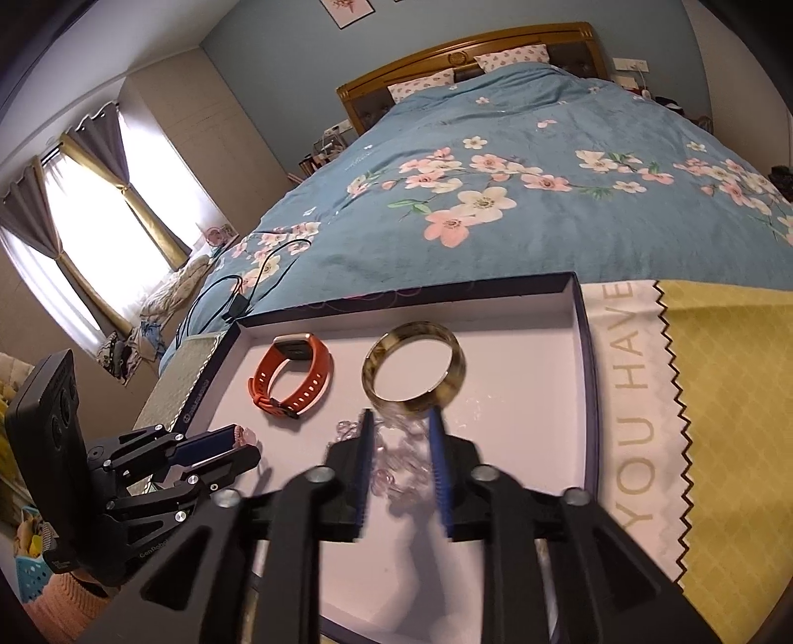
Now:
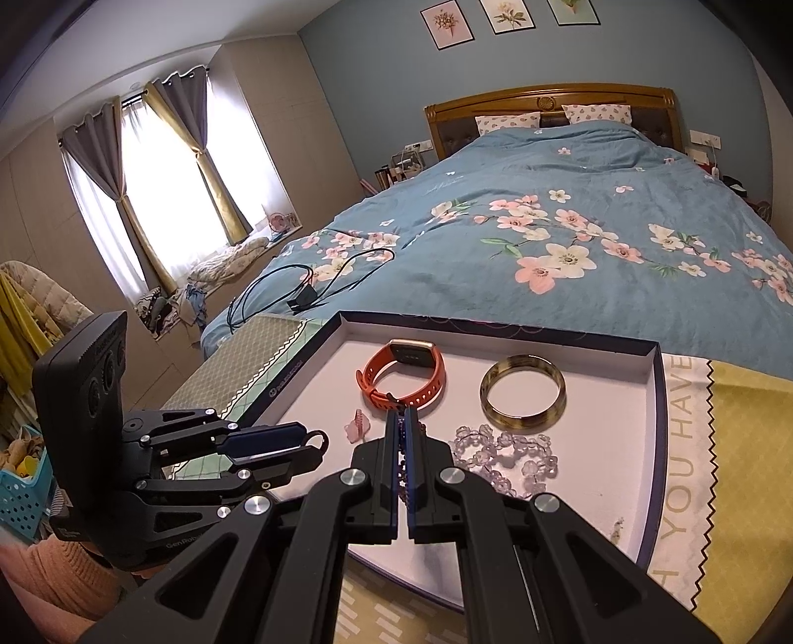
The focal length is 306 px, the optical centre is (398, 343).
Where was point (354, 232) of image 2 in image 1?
[278, 229]
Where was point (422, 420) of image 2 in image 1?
[314, 420]
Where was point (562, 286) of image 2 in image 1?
[477, 233]
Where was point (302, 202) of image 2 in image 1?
[235, 211]
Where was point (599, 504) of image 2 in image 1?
hidden
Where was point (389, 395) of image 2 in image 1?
[273, 400]
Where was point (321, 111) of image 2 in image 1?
[236, 116]
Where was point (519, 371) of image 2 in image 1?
[410, 342]
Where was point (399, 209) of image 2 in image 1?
[321, 194]
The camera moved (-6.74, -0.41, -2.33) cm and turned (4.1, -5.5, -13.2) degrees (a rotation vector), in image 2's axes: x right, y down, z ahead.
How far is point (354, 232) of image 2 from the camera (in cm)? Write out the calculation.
In image 1: (278, 229)
Lens distortion: too large to triangulate
Estimated depth: about 100.1 cm
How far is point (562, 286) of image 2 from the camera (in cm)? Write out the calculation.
In image 1: (477, 233)
Lens distortion: too large to triangulate
Estimated depth: about 37.5 cm
